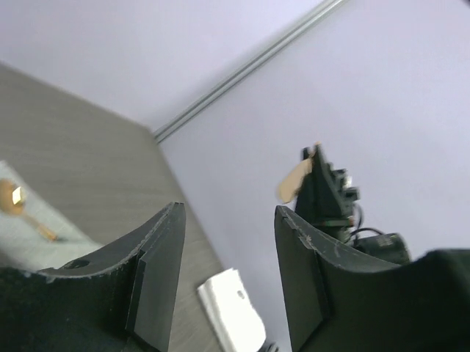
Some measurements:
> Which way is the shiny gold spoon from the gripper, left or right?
left
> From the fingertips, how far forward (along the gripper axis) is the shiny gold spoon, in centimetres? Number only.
13.2
